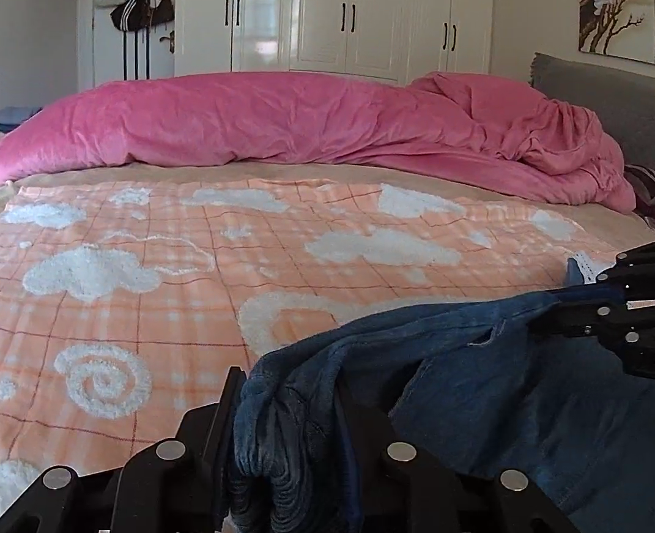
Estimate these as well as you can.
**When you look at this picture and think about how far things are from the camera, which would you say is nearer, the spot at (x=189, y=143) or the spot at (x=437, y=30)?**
That's the spot at (x=189, y=143).

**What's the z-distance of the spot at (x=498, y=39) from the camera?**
Maybe 239.8 centimeters.

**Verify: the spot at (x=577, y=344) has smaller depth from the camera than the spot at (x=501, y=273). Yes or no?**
Yes.

